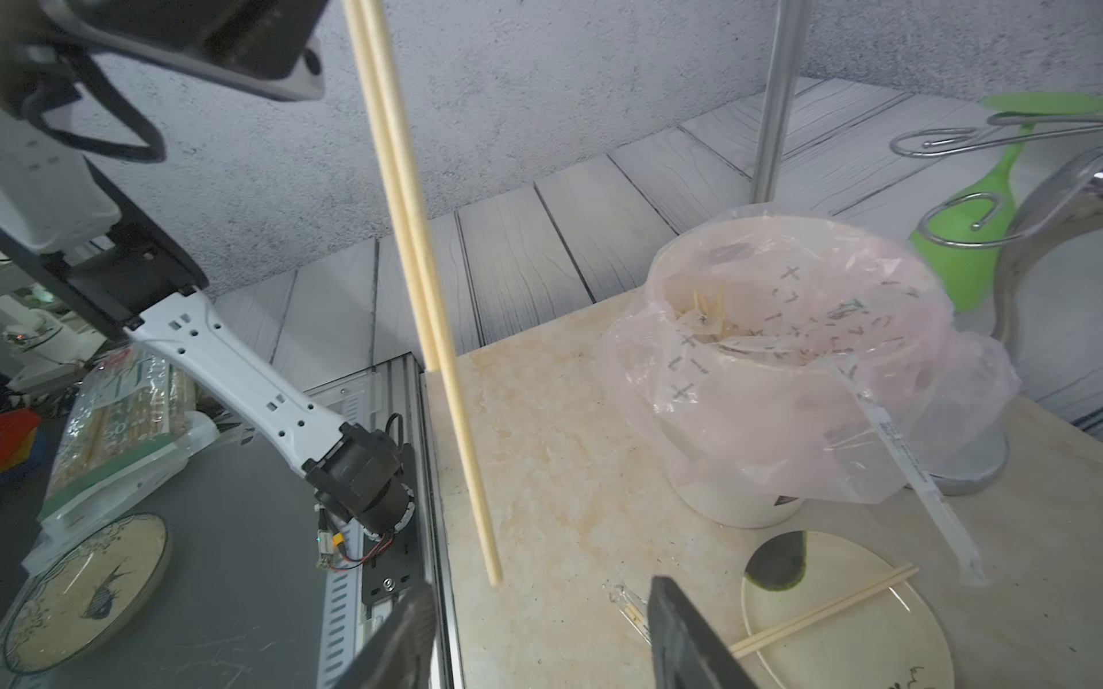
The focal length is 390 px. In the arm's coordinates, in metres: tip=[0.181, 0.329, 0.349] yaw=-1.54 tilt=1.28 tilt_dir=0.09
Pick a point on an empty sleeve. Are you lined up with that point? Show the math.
Empty sleeve: pixel (914, 476)
Where the gripper would land if it went straight down: below the image
Error right in the image ≈ 0.166 m
Error up in the image ≈ 0.071 m
Image right, in the arm's axes = (cos(yaw), sin(yaw)) = (cos(-1.54), sin(-1.54)) = (0.031, -1.000)
Image up, in the arm's axes = (-sin(yaw), cos(yaw)) = (1.000, 0.031)
Move = error right * image right + error up * image up = 0.166 * (0.031, -1.000) + 0.071 * (1.000, 0.031) = (0.076, -0.164) m
New position = tip + move = (0.181, 0.329) + (0.076, -0.164) = (0.257, 0.165) m
Distance to move = sqrt(0.076^2 + (-0.164)^2) = 0.181 m
Lined up (within 0.02 m)? 0.181 >= 0.02, so no
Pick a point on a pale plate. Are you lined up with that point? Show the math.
Pale plate: pixel (864, 644)
Where the gripper would land if it went straight down: below the image
Error right in the image ≈ 0.213 m
Error up in the image ≈ 0.053 m
Image right, in the arm's axes = (cos(yaw), sin(yaw)) = (cos(-1.54), sin(-1.54)) = (0.031, -1.000)
Image up, in the arm's axes = (-sin(yaw), cos(yaw)) = (1.000, 0.031)
Move = error right * image right + error up * image up = 0.213 * (0.031, -1.000) + 0.053 * (1.000, 0.031) = (0.060, -0.211) m
New position = tip + move = (0.181, 0.329) + (0.060, -0.211) = (0.241, 0.118) m
Distance to move = sqrt(0.060^2 + (-0.211)^2) = 0.219 m
Lined up (within 0.02 m)? 0.219 >= 0.02, so no
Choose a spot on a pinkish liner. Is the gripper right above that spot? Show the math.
Pinkish liner: pixel (775, 359)
Where the gripper would land if it went straight down: below the image
Error right in the image ≈ 0.133 m
Error up in the image ≈ 0.153 m
Image right, in the arm's axes = (cos(yaw), sin(yaw)) = (cos(-1.54), sin(-1.54)) = (0.031, -1.000)
Image up, in the arm's axes = (-sin(yaw), cos(yaw)) = (1.000, 0.031)
Move = error right * image right + error up * image up = 0.133 * (0.031, -1.000) + 0.153 * (1.000, 0.031) = (0.157, -0.128) m
New position = tip + move = (0.181, 0.329) + (0.157, -0.128) = (0.338, 0.201) m
Distance to move = sqrt(0.157^2 + (-0.128)^2) = 0.203 m
Lined up (within 0.02 m)? 0.203 >= 0.02, so no
